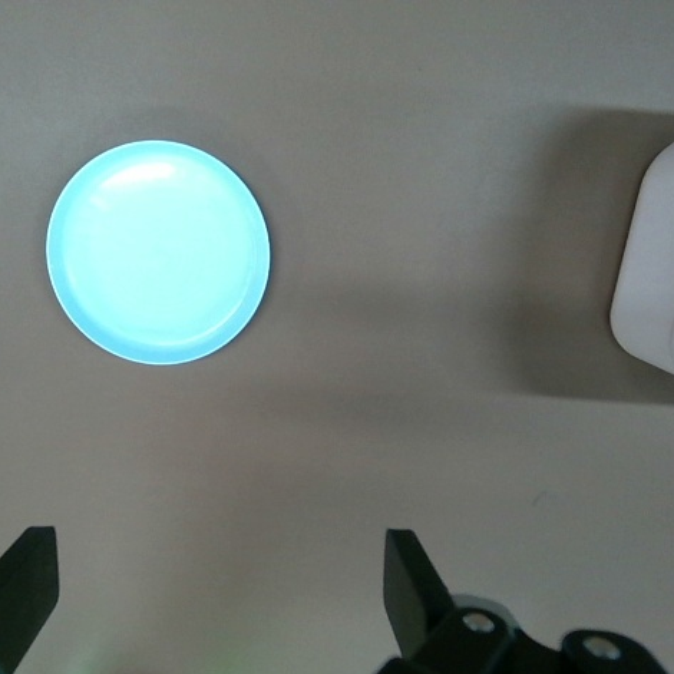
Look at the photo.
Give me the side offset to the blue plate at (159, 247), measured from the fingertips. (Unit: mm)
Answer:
left: 71
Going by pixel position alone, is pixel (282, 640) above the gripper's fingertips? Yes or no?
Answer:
no
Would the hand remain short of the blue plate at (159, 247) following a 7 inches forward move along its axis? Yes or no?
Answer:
yes
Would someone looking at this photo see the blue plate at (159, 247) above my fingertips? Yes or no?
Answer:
yes
